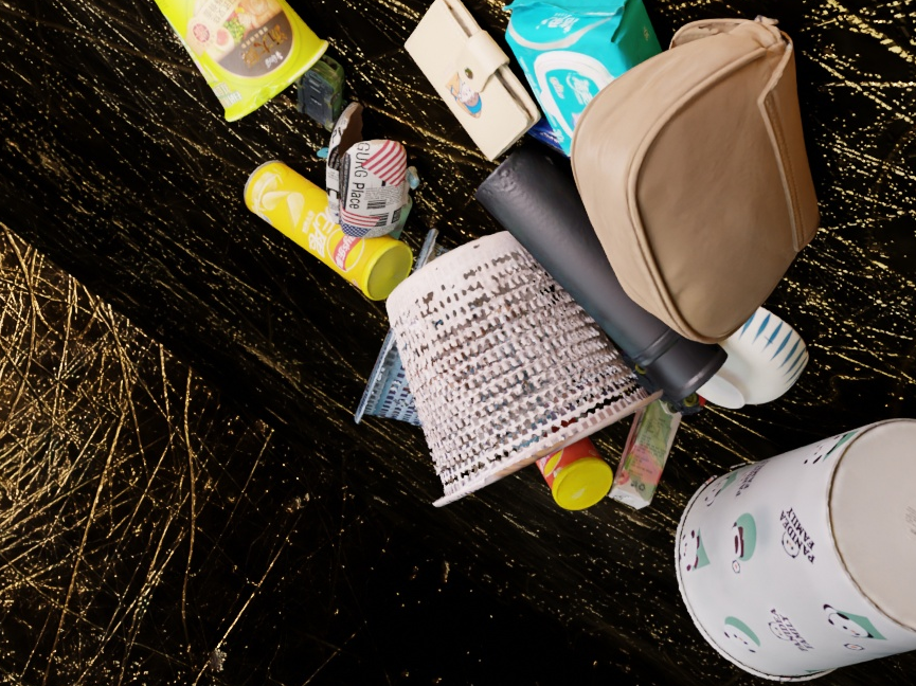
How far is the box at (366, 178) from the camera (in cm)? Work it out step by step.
Edge pixels: (358, 102), (358, 237)
Real size across the line of sight ≈ 13.4 cm
Size in the image = 237 − 102 = 135 px
Focal length ≈ 970 px
Depth = focal length × real size / size in the image = 970 × 13.4 / 135 = 96.3 cm
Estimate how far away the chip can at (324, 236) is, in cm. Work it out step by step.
Edge pixels: (253, 171), (401, 281)
Real size across the line of sight ≈ 20.7 cm
Size in the image = √((401 − 253)² + (281 − 171)²) = 184 px
Depth = focal length × real size / size in the image = 970 × 20.7 / 184 = 109.1 cm
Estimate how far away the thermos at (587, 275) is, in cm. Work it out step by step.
Edge pixels: (502, 161), (707, 381)
Real size across the line of sight ≈ 25.3 cm
Size in the image = √((707 − 502)² + (381 − 161)²) = 301 px
Depth = focal length × real size / size in the image = 970 × 25.3 / 301 = 81.5 cm
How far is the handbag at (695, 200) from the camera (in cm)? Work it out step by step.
Edge pixels: (699, 20), (699, 342)
Real size across the line of sight ≈ 20.5 cm
Size in the image = 342 − 20 = 322 px
Depth = focal length × real size / size in the image = 970 × 20.5 / 322 = 61.8 cm
